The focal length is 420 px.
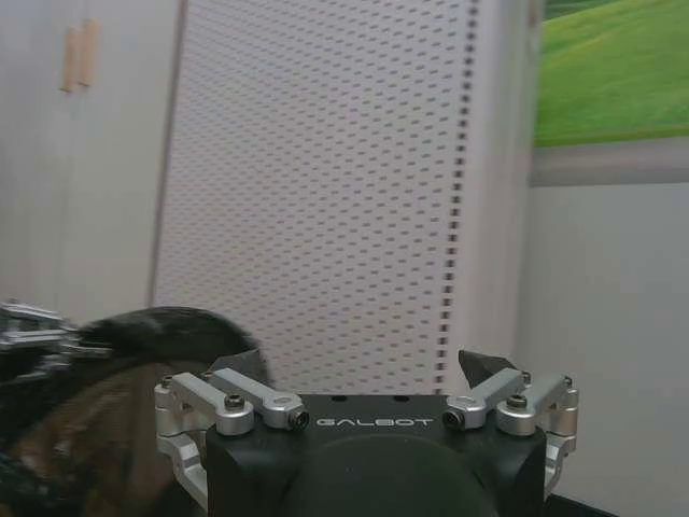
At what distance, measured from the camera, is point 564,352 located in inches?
29.34

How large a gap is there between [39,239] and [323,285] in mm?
969

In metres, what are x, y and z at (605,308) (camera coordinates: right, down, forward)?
(0.451, 0.080, 0.713)

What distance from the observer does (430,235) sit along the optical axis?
51.6 cm

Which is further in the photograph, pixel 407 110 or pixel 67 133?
pixel 67 133

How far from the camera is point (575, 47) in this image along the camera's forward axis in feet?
2.44

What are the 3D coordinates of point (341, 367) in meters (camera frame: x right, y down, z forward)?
(0.002, 0.141, 0.562)

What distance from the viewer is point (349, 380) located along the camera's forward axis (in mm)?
544

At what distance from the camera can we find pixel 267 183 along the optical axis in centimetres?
65.8

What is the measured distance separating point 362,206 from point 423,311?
16.1cm

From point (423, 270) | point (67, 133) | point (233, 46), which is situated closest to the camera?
point (423, 270)

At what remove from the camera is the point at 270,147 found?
0.66 metres

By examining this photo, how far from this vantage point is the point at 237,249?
2.260 feet

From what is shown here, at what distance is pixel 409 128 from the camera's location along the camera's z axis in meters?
0.54

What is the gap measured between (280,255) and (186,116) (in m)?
0.36

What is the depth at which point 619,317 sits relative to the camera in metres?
0.70

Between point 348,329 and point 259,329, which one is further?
point 259,329

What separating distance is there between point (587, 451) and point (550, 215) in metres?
0.42

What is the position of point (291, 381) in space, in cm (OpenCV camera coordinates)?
(-6.8, 16.7, 58.7)

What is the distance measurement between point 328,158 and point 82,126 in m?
0.79

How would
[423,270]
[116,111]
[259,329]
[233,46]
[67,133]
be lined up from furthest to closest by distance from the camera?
[67,133], [116,111], [233,46], [259,329], [423,270]

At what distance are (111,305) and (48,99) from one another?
0.65 metres

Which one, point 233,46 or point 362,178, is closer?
point 362,178
